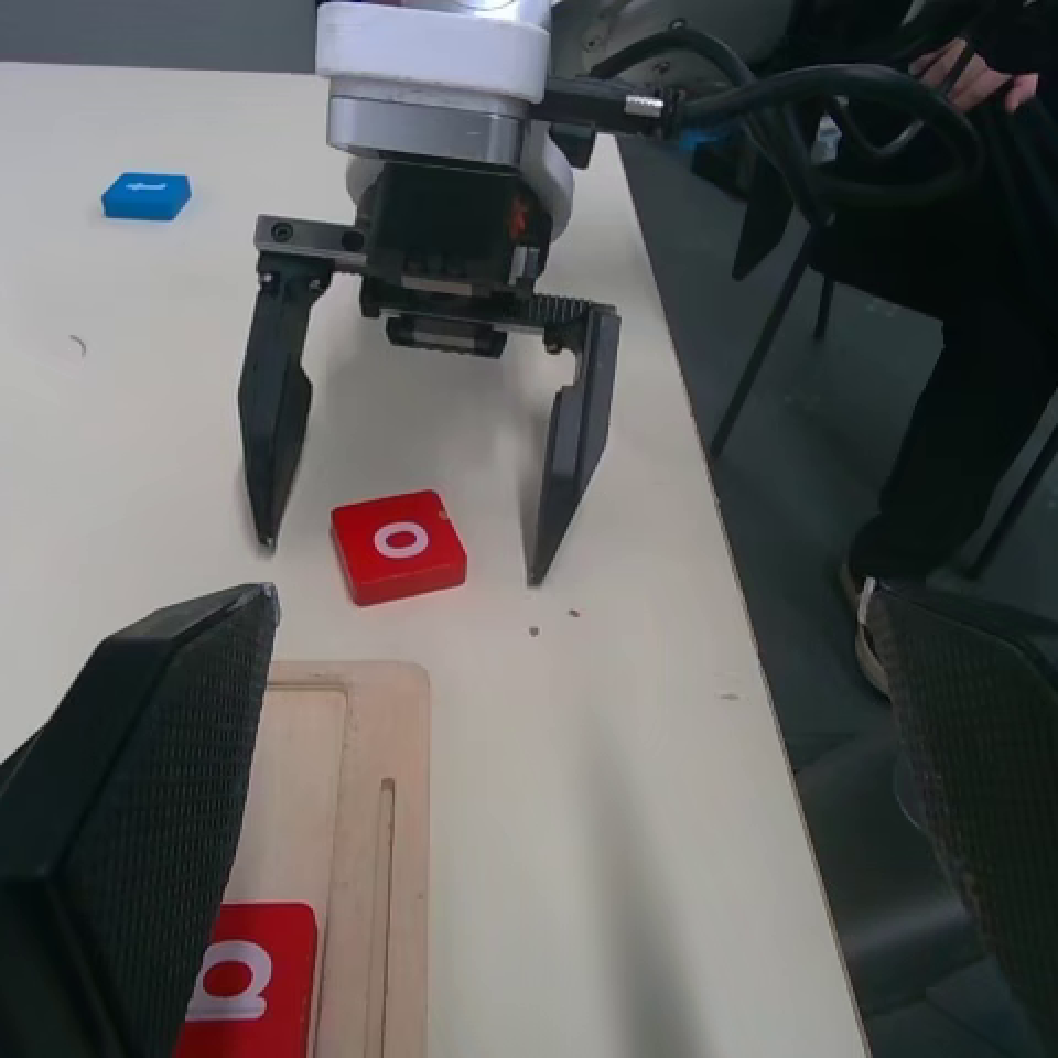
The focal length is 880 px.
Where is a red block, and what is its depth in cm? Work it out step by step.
Pixel: (397, 541)
Endpoints: (342, 558), (455, 535)
Span in the image = sqrt((455 - 342)^2 + (558 - 535)^2) = 115 px
Physical span: about 3.0 cm
Depth = focal length * physical span / span in the image = 880 * 3.0 / 115 = 23.0 cm
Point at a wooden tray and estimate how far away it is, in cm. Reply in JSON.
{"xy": [333, 838], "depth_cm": 17.4}
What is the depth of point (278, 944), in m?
0.151
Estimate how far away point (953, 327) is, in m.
1.039
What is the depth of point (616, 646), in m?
0.220
